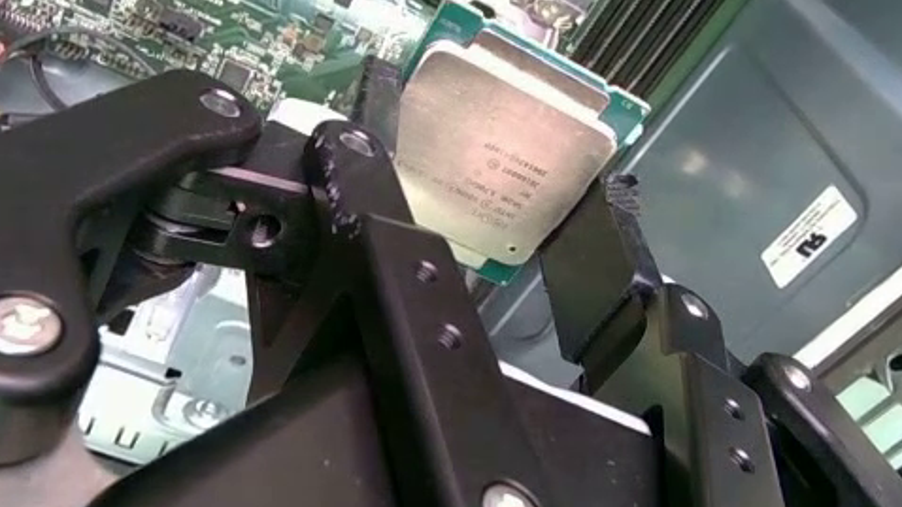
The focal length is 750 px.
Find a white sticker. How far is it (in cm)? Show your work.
Position in the image: (829, 217)
Edge pixels: (770, 275), (845, 200)
Size in pixels = √((845 - 770)² + (275 - 200)²) = 106 px
Real size ≈ 3.0 cm
Depth = focal length · real size / size in pixels = 750 · 3.0 / 106 = 21.2 cm
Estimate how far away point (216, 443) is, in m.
0.064
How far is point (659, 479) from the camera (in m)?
0.088
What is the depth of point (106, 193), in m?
0.080
